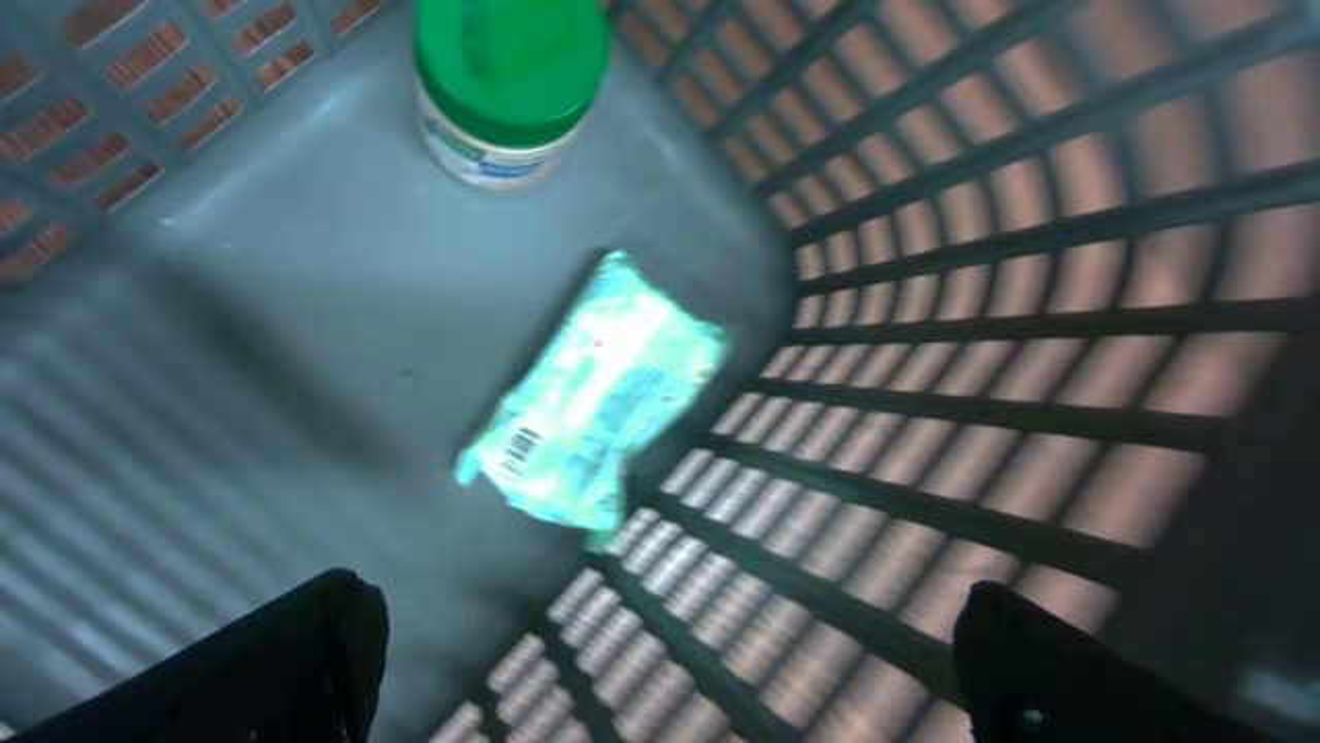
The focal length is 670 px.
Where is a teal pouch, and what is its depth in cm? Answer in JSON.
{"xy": [625, 368], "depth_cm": 29.5}
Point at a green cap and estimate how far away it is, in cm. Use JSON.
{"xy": [510, 52], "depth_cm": 22.5}
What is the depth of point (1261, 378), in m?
0.14
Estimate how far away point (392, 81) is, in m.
0.29
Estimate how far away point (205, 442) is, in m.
0.26
